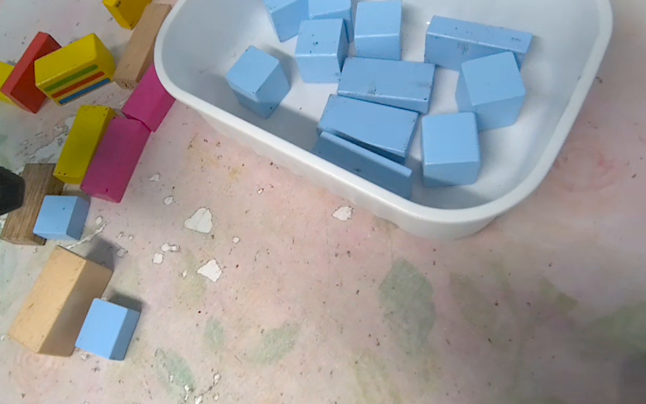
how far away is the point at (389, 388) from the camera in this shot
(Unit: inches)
Depth: 9.7 in.
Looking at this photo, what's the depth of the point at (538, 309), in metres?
Roughly 0.250 m.
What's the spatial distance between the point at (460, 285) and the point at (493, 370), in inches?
It comes to 1.7 in.
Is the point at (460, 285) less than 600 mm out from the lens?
Yes.
